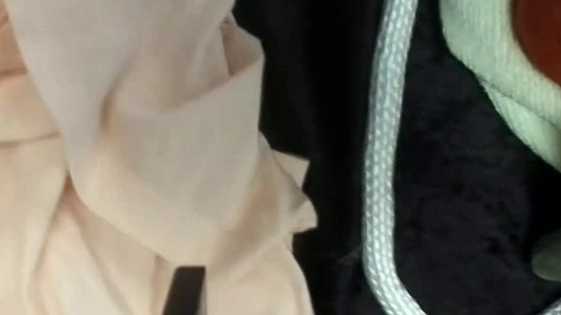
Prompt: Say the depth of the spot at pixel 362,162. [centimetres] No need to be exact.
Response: About 29 cm

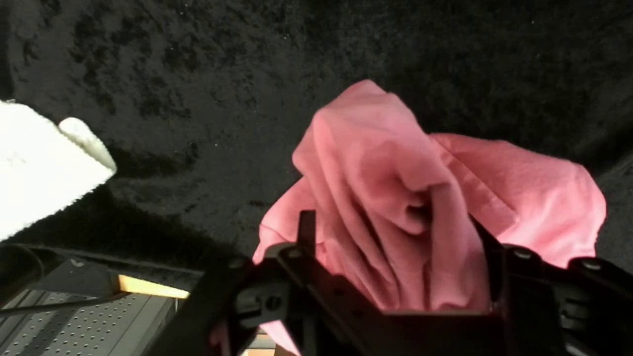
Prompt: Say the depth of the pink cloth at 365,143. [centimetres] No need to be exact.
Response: About 15 cm

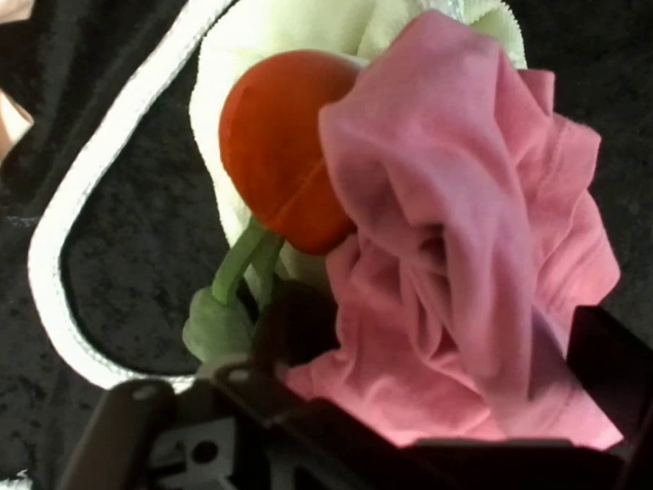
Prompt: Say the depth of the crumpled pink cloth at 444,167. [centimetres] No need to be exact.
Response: About 14 cm

